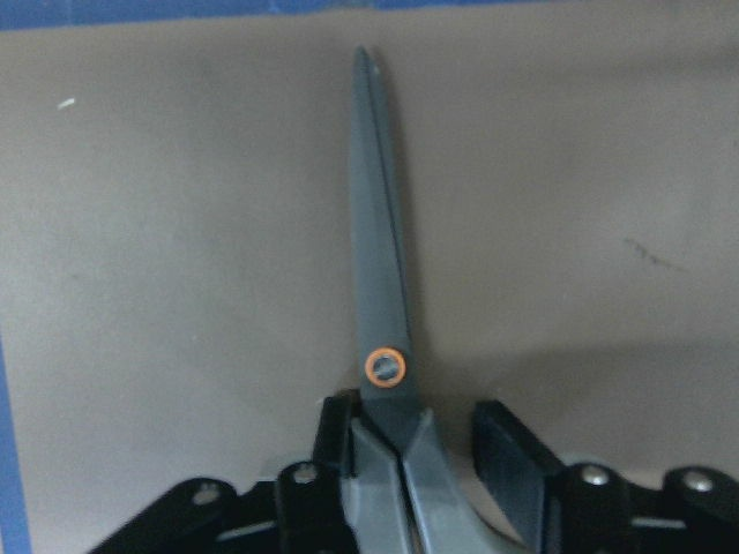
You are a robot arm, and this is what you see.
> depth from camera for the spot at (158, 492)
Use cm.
15.7
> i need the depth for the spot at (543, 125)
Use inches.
5.4
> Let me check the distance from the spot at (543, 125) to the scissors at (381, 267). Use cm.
5.5
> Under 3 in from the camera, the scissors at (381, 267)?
no
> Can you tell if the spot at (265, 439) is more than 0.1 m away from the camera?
yes
